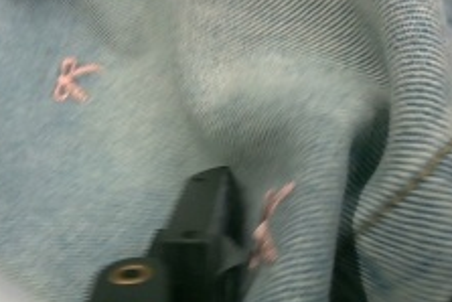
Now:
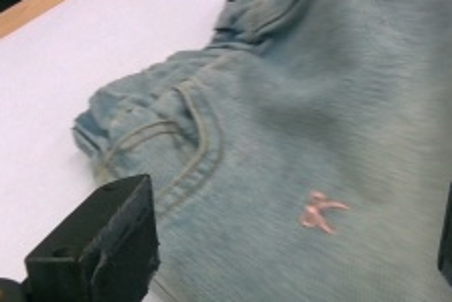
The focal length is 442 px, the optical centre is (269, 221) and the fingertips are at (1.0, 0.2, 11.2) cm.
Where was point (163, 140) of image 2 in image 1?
out of view
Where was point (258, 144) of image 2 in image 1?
[10, 24]
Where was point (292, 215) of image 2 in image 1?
[44, 92]
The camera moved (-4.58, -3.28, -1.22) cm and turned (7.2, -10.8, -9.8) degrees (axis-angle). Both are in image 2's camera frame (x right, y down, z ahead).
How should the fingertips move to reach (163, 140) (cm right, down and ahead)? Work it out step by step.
Same point in image 1: out of view, so can't triangulate
Depth by eye ≈ 20.7 cm
Right of the camera = (x - centre x) * depth / focal length = (163 - 269) * 20.7 / 442 = -5.0 cm
Down from the camera = (y - centre y) * depth / focal length = (140 - 221) * 20.7 / 442 = -3.8 cm
Offset = (right, down, depth) - fingertips = (-5.0, -3.8, 20.7) - (1.0, 0.2, 11.2) = (-6.0, -4.0, 9.5) cm
Between the fingers? no
